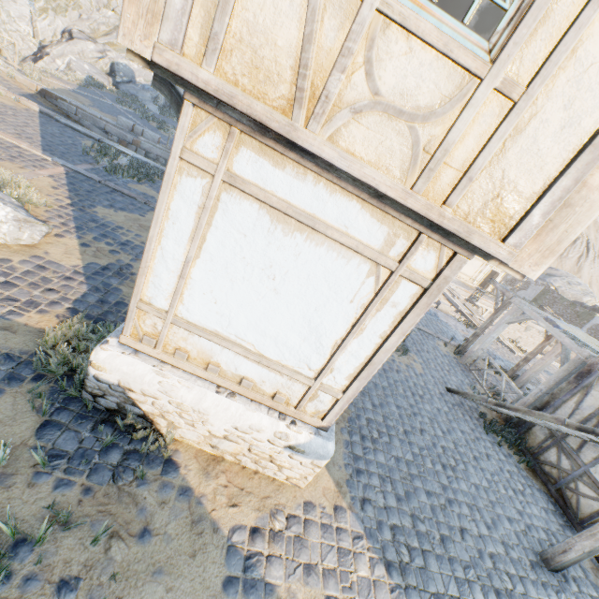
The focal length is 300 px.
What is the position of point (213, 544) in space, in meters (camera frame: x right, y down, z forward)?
(-0.98, 2.79, 3.41)

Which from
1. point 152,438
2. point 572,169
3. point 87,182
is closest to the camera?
point 572,169

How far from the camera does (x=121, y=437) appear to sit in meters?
3.85

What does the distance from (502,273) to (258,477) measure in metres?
32.3

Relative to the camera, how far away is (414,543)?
457 centimetres

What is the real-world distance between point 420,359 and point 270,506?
7.47 meters

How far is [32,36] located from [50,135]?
24274 mm

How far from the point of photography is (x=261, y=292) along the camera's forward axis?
3.34 m

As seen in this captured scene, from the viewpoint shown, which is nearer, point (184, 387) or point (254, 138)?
point (254, 138)

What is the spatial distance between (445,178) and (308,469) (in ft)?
13.0

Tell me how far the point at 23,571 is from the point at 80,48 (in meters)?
35.7

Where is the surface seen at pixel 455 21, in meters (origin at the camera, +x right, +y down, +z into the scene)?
(1.07, -1.91, 2.06)

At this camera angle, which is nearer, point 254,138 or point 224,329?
point 254,138

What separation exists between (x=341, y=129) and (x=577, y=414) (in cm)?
929

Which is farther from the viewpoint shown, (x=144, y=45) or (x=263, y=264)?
(x=263, y=264)

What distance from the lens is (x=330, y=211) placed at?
2887 mm

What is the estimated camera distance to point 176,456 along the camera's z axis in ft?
13.1

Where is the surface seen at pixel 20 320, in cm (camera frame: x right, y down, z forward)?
(-419, 32, 449)

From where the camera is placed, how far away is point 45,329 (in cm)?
456

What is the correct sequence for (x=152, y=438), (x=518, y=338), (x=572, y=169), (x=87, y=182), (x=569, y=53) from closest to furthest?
(x=569, y=53) → (x=572, y=169) → (x=152, y=438) → (x=87, y=182) → (x=518, y=338)

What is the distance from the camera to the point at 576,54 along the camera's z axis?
208 centimetres

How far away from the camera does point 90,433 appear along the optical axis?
12.2 feet

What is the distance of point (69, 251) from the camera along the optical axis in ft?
20.5
